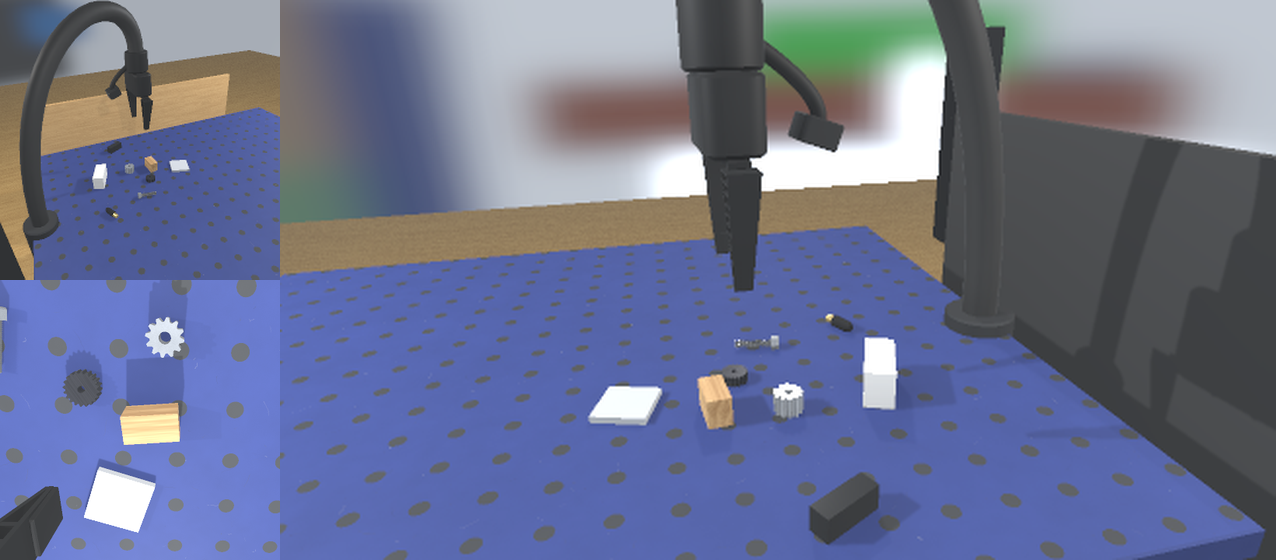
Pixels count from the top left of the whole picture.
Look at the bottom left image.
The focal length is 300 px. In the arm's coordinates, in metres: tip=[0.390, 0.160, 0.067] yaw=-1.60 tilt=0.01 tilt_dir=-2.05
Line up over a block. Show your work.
Block: at (150, 424)
Spot straight below the gripper: (182, 395)
Offset right in the image ≈ -0.027 m
Offset up in the image ≈ -0.017 m
Image right, in the arm's axes = (cos(yaw), sin(yaw)) = (cos(-1.60), sin(-1.60)) = (-0.029, -1.000)
Image up, in the arm's axes = (-sin(yaw), cos(yaw)) = (1.000, -0.029)
Move = offset right · image right + offset up · image up = -0.027 · (-0.029, -1.000) + (-0.017) · (1.000, -0.029) = (-0.016, 0.027) m
Target = tip + move = (0.390, 0.160) + (-0.016, 0.027) = (0.374, 0.187) m
Length of the move = √((-0.016)² + 0.027²) = 0.031 m
Already lined up (within 0.02 m)? 0.031 ≥ 0.02, so no
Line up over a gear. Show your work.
Gear: at (158, 343)
Spot straight below the gripper: (182, 395)
Offset right in the image ≈ -0.019 m
Offset up in the image ≈ 0.048 m
Image right, in the arm's axes = (cos(yaw), sin(yaw)) = (cos(-1.60), sin(-1.60)) = (-0.029, -1.000)
Image up, in the arm's axes = (-sin(yaw), cos(yaw)) = (1.000, -0.029)
Move = offset right · image right + offset up · image up = -0.019 · (-0.029, -1.000) + 0.048 · (1.000, -0.029) = (0.049, 0.018) m
Target = tip + move = (0.390, 0.160) + (0.049, 0.018) = (0.439, 0.178) m
Length of the move = √(0.049² + 0.018²) = 0.052 m
Already lined up (within 0.02 m)? 0.052 ≥ 0.02, so no
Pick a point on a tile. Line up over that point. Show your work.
Tile: at (119, 499)
Spot straight below the gripper: (182, 395)
Offset right in the image ≈ -0.064 m
Offset up in the image ≈ -0.107 m
Image right, in the arm's axes = (cos(yaw), sin(yaw)) = (cos(-1.60), sin(-1.60)) = (-0.029, -1.000)
Image up, in the arm's axes = (-sin(yaw), cos(yaw)) = (1.000, -0.029)
Move = offset right · image right + offset up · image up = -0.064 · (-0.029, -1.000) + (-0.107) · (1.000, -0.029) = (-0.105, 0.067) m
Target = tip + move = (0.390, 0.160) + (-0.105, 0.067) = (0.285, 0.227) m
Length of the move = √((-0.105)² + 0.067²) = 0.125 m
Already lined up (within 0.02 m)? 0.125 ≥ 0.02, so no
